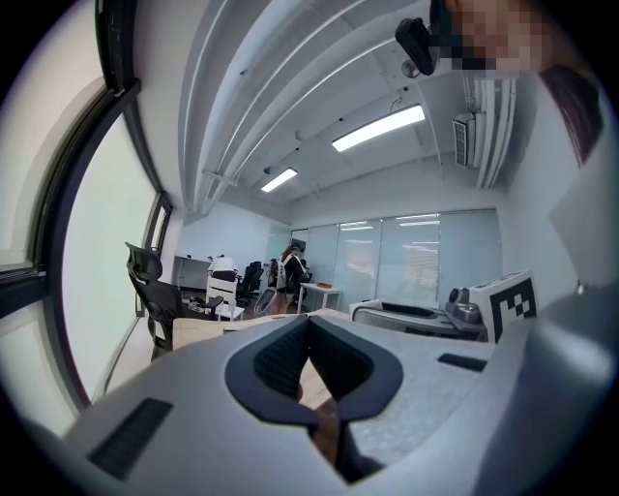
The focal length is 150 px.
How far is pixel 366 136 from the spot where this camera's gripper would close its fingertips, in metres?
2.173

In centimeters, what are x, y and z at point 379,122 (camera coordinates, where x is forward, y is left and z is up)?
(130.1, -83.7, 145.3)

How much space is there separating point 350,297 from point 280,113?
3204 mm

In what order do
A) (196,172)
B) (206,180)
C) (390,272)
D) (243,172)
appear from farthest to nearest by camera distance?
(243,172)
(390,272)
(206,180)
(196,172)

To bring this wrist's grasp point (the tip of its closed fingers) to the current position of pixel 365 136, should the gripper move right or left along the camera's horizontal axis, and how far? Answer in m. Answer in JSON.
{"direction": "right", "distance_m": 0.723}

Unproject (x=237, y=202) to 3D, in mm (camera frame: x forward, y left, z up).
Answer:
(3768, 2002, 1210)

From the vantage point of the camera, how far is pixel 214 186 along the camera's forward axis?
10.468 feet

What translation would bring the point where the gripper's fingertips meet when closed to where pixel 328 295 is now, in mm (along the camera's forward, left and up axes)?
(3222, -465, -1143)

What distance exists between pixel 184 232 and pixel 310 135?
11.239ft

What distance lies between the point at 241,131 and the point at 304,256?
341.8 centimetres

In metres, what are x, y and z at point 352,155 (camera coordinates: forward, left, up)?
(2.610, -0.896, 1.839)

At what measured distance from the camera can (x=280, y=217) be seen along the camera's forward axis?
4.826 m

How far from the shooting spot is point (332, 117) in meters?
1.726

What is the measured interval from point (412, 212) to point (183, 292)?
205.21 inches

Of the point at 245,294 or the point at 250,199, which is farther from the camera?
the point at 250,199

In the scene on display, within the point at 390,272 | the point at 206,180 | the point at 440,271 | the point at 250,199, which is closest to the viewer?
the point at 206,180

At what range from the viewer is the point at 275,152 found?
2601 mm

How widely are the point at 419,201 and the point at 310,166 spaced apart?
2.416 meters

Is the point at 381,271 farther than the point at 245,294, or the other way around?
the point at 245,294

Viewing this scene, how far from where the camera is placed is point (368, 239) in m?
2.977

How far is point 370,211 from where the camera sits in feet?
9.914

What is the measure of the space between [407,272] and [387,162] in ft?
7.403

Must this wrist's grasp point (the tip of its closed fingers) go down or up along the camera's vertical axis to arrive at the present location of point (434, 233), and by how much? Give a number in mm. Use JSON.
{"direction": "up", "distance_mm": 262}

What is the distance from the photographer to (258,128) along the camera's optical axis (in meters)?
0.803

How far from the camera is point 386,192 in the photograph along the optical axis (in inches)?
110.89

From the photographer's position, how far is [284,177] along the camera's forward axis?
8.903ft
